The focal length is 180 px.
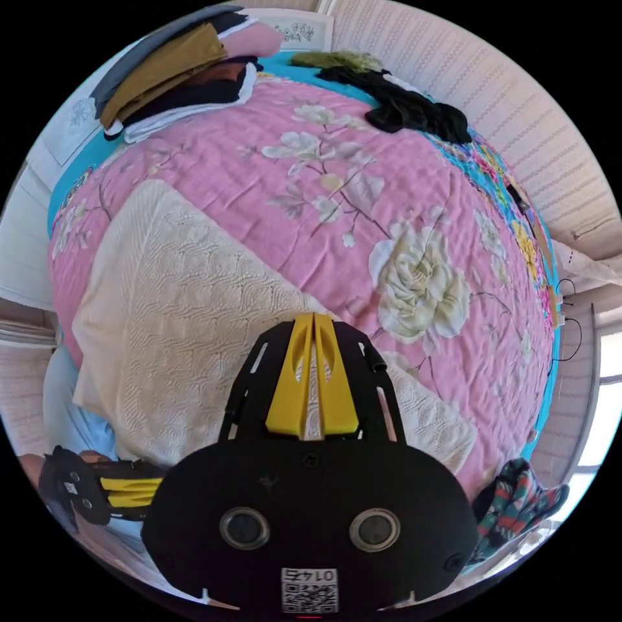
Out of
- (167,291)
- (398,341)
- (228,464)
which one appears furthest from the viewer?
(398,341)

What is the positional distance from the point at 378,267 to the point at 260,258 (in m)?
0.129

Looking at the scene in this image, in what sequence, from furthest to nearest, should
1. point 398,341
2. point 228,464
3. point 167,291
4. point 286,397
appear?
point 398,341, point 167,291, point 286,397, point 228,464

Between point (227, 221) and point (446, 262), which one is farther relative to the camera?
point (446, 262)

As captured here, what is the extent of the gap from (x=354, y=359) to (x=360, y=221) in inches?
7.20

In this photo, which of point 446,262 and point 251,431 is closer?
point 251,431

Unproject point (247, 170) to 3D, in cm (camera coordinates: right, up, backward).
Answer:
(-8.2, 18.8, -18.1)

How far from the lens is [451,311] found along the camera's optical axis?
19.7 cm

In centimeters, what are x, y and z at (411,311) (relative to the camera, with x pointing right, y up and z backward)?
(11.5, 0.6, -18.8)

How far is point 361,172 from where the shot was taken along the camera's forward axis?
205mm

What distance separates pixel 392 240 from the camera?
0.201 metres

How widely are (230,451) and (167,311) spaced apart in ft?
0.495

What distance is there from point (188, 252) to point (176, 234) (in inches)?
1.15

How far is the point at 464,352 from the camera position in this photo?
0.196 m

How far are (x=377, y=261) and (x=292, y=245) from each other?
98 millimetres

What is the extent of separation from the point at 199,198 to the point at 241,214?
6.7 centimetres

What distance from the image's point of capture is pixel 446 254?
8.21 inches

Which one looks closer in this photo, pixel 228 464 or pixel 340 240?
pixel 228 464

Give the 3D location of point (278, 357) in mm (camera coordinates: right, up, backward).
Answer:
(-16, -20, -85)

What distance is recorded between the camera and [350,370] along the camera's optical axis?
0.256ft

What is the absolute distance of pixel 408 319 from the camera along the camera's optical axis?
185mm

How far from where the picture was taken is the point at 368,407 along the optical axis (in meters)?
0.063

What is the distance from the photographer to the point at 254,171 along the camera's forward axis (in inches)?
7.19
